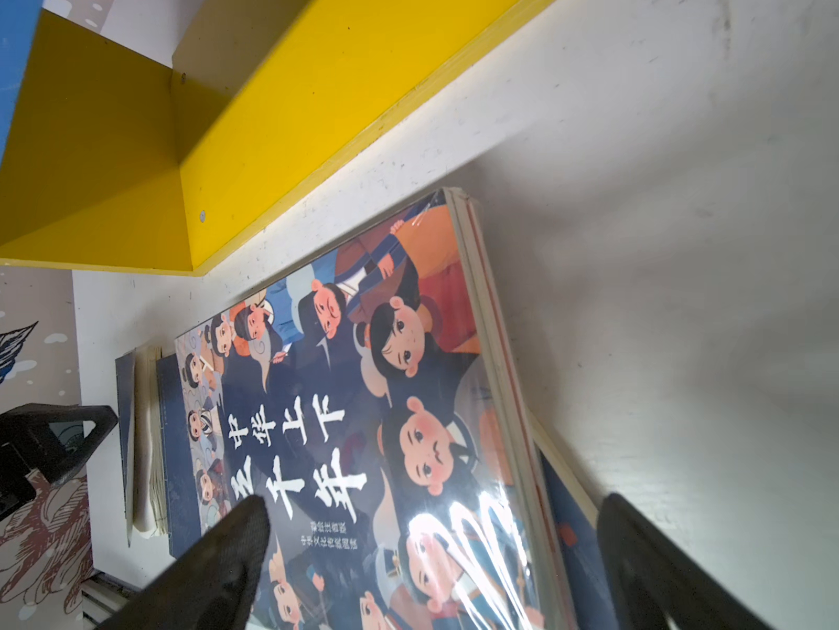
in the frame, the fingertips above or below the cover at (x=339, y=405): below
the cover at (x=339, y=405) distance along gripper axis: 7 cm
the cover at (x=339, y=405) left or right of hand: left
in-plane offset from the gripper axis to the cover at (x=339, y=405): left by 4 cm / down by 2 cm
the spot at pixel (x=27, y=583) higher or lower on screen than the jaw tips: lower
